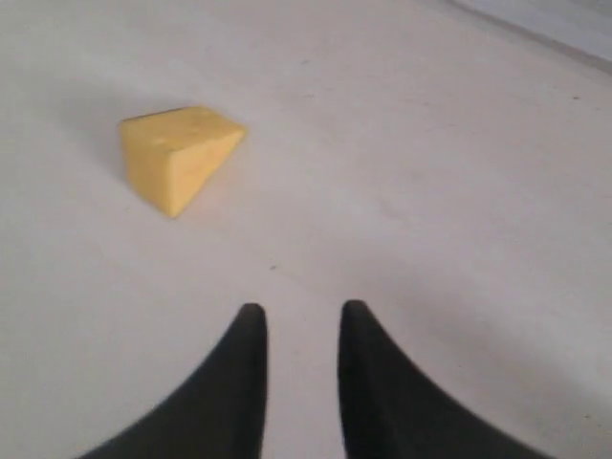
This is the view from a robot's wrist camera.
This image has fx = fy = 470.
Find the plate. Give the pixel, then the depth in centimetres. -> There isn't a plate in this view.
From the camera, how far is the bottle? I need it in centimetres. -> I'd need a view that shows the bottle, and this one doesn't.
